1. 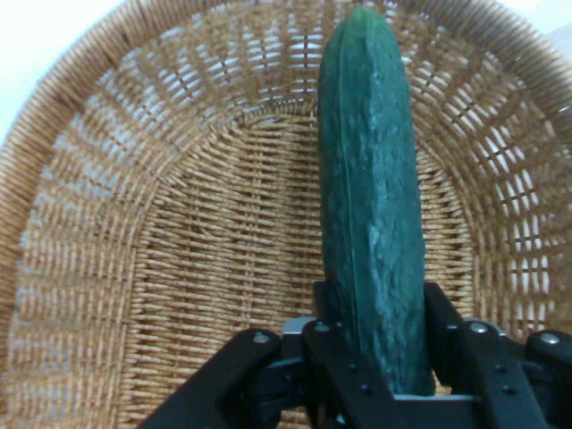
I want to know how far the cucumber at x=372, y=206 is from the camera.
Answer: ~158 millimetres
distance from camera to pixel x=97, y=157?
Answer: ~272 millimetres
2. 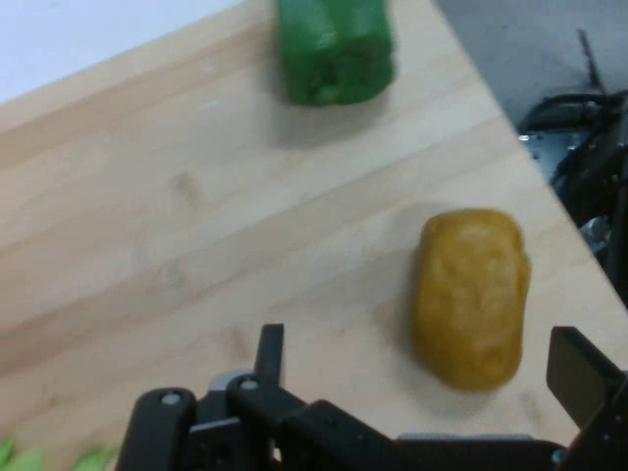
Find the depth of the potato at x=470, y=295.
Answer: ~281 millimetres
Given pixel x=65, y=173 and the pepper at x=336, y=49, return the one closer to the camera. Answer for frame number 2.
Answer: the pepper at x=336, y=49
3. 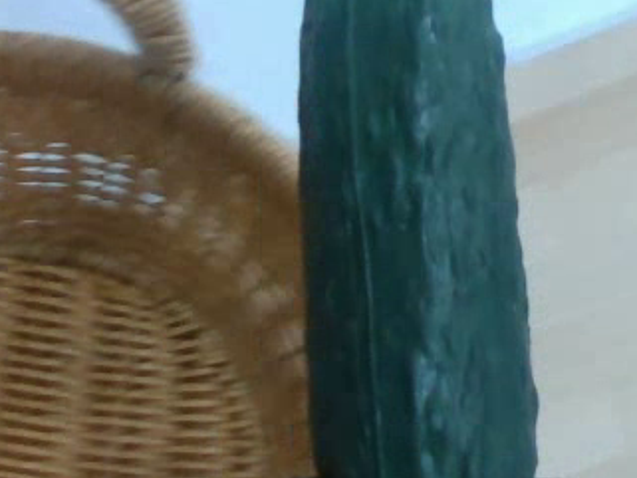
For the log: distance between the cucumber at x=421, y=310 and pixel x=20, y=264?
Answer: ~274 millimetres
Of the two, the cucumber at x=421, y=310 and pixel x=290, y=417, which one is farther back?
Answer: pixel x=290, y=417
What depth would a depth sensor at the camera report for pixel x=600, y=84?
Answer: ~440 millimetres
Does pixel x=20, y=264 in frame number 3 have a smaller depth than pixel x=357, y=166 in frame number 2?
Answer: no
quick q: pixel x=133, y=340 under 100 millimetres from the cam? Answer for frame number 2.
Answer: no
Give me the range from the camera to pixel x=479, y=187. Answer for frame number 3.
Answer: ~167 millimetres
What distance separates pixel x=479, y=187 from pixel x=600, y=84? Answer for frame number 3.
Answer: ~287 millimetres
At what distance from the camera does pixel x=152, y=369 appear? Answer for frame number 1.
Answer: ~280 millimetres
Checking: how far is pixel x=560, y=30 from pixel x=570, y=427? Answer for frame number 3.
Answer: ~145 millimetres
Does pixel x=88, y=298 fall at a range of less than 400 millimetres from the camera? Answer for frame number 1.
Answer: yes
